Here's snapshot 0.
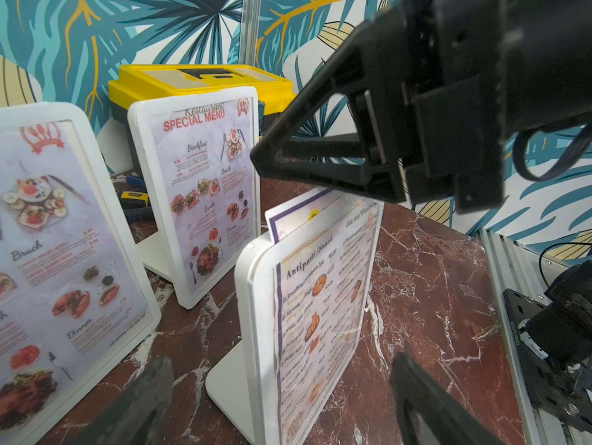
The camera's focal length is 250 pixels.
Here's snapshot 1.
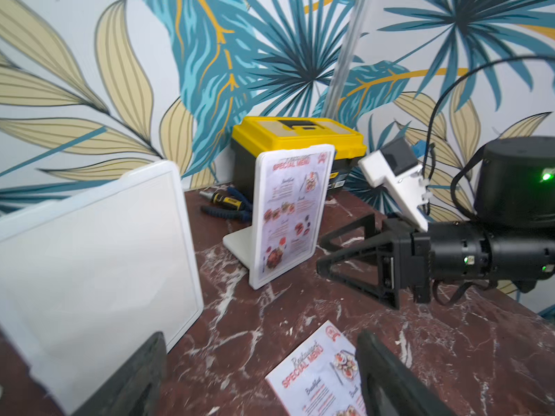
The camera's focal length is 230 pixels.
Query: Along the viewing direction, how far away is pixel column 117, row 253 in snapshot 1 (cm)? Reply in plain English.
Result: The picture puts pixel column 117, row 253 in snapshot 1 at a depth of 20.2 cm.
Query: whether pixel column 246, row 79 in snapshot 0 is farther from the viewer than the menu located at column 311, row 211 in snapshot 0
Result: Yes
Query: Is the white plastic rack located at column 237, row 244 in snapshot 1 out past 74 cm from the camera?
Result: No
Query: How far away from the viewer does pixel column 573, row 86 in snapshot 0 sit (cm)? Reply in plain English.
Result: Along the camera's viewing axis, pixel column 573, row 86 in snapshot 0 is 8.6 cm out.
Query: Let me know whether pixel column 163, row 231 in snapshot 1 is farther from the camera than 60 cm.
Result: No
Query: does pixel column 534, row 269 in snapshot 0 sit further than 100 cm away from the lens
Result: No
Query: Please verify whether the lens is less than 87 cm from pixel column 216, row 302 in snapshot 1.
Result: Yes
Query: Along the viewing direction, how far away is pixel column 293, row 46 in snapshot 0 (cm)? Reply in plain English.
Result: From where the picture was taken, pixel column 293, row 46 in snapshot 0 is about 65.4 cm away.
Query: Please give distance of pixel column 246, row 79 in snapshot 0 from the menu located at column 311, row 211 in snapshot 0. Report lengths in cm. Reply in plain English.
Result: Pixel column 246, row 79 in snapshot 0 and the menu located at column 311, row 211 in snapshot 0 are 46.1 cm apart.
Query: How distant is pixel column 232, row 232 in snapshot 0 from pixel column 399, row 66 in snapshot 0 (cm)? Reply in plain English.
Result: Pixel column 399, row 66 in snapshot 0 and pixel column 232, row 232 in snapshot 0 sit about 29.4 cm from each other.
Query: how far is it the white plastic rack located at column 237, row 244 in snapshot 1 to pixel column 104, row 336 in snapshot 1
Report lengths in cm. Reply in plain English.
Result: The 3D distance between the white plastic rack located at column 237, row 244 in snapshot 1 and pixel column 104, row 336 in snapshot 1 comes to 27.3 cm.
